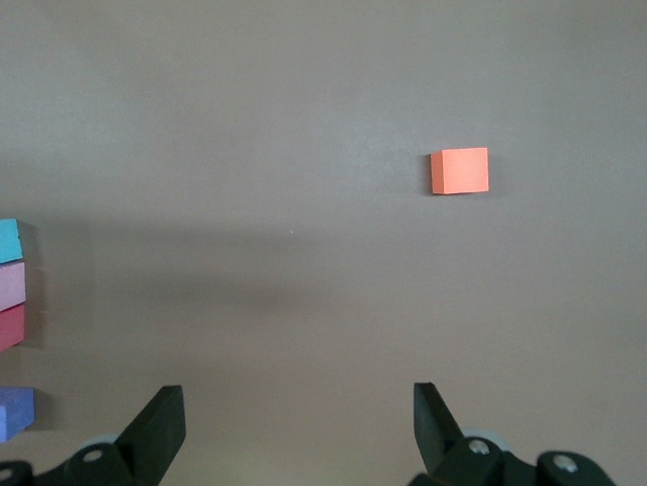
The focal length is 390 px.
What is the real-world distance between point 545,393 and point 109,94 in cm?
82.2

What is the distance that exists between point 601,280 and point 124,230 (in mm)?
743

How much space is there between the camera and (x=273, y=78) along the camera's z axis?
565mm

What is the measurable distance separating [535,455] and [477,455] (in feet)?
2.297

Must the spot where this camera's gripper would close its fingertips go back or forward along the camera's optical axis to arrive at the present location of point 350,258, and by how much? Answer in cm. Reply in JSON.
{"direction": "forward", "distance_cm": 43.9}

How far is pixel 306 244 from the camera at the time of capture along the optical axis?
60.0 centimetres

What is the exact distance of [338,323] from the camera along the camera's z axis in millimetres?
618

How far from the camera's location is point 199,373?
631mm

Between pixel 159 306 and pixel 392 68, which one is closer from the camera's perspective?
pixel 392 68

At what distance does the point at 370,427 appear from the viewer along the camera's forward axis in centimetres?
64.4

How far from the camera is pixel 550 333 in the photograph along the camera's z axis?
2.032 ft

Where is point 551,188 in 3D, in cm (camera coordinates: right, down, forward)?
(34.0, -8.4, 58.6)

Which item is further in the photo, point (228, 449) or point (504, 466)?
point (228, 449)

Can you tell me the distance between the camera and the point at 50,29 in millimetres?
556

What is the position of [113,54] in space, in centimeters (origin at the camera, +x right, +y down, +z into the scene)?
(-30.7, -27.5, 56.0)

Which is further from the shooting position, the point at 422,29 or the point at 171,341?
the point at 171,341

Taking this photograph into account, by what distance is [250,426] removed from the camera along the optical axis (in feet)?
2.115

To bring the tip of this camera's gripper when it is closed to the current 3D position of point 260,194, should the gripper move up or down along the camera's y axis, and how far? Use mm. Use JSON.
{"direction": "up", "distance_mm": 134}

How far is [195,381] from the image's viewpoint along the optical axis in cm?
63.3

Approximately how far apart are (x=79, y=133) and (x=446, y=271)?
591mm

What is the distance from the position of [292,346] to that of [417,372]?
205mm

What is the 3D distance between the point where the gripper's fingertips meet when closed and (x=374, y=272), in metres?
0.451

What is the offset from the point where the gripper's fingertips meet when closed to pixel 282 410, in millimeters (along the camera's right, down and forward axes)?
(-60, 212, 476)

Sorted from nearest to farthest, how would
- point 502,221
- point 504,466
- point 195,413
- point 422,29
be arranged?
1. point 504,466
2. point 422,29
3. point 502,221
4. point 195,413

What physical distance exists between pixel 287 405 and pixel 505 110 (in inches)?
22.36

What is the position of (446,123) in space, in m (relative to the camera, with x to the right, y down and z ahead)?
(0.177, -0.179, 0.573)

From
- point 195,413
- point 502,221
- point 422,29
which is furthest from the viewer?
point 195,413
